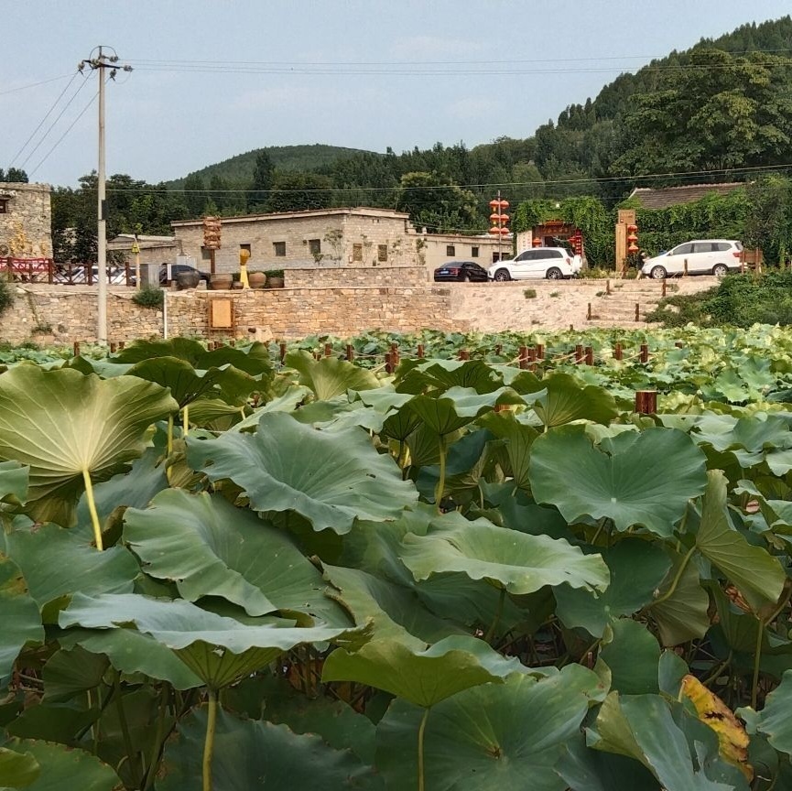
Which of these two is the bigger thing: the large lotus leaf at <200, 632>, the lotus leaf at <307, 471>?

large lotus leaf

The lotus leaf at <307, 471> is how far from the camera? (in metres) A rough figure will do.

3.1

